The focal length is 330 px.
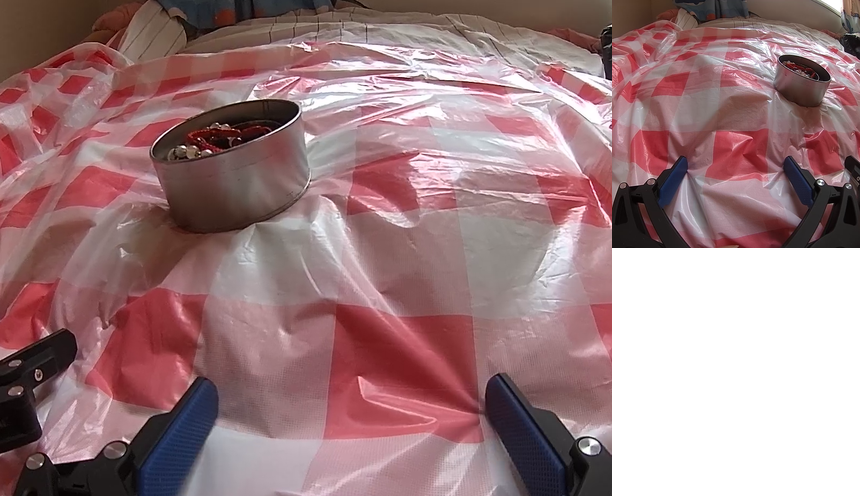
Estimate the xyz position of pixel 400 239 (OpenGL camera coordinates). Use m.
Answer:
(0.043, 0.004, -0.147)

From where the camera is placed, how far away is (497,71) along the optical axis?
392 millimetres

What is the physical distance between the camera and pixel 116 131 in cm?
31.9

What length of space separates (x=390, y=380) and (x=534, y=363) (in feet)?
0.183

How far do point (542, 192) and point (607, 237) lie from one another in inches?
1.89

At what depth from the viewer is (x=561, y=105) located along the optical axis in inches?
9.17

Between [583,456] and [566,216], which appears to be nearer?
[583,456]

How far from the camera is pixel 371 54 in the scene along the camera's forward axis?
45.4 centimetres

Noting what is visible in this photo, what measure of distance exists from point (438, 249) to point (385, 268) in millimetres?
27

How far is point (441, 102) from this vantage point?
10.88 inches

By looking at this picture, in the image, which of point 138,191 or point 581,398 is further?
point 138,191

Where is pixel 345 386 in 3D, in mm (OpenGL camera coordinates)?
(13, -48, -108)

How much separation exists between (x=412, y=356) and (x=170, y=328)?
0.101 meters

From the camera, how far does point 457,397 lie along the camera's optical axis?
96mm

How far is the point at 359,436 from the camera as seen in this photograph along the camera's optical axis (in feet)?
0.305

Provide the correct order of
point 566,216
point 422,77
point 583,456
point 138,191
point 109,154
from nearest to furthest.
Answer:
point 583,456, point 566,216, point 138,191, point 109,154, point 422,77

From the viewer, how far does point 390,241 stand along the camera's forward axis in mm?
148

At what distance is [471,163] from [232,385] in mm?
177

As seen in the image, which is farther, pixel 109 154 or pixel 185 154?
pixel 109 154

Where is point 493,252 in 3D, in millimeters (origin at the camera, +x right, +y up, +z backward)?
(85, 0, -135)

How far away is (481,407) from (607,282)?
0.297 feet

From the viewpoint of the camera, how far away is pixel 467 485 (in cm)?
7.1

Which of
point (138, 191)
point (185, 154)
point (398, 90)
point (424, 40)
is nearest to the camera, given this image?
point (185, 154)
